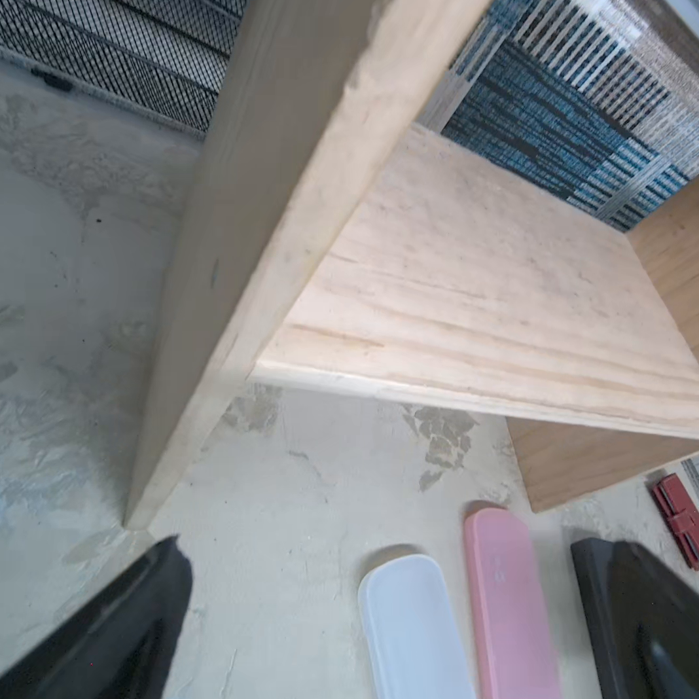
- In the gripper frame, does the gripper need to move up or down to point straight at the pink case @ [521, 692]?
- It's down.
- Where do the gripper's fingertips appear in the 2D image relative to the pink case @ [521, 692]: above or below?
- The gripper's fingertips appear above the pink case @ [521, 692] in the 2D image.
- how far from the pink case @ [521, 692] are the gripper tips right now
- Around 0.368 m, I'd say.
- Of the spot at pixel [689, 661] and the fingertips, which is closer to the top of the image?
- The fingertips are nearer the top of the image than the spot at pixel [689, 661].
